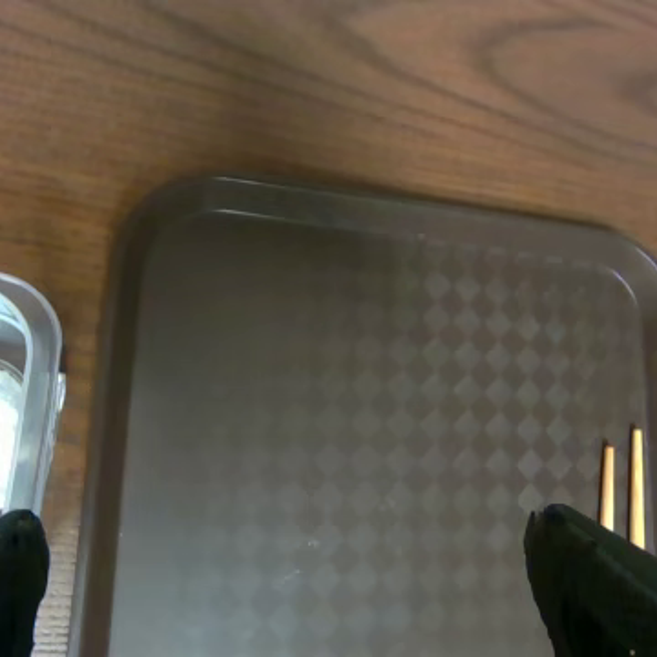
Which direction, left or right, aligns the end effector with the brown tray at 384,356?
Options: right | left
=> right
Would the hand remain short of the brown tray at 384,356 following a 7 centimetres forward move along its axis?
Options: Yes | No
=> Yes
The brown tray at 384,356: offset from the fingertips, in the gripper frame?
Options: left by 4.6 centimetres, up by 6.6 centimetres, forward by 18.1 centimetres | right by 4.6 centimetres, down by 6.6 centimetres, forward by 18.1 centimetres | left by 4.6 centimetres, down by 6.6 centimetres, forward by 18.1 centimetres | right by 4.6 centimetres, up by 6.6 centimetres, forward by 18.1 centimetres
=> right by 4.6 centimetres, down by 6.6 centimetres, forward by 18.1 centimetres
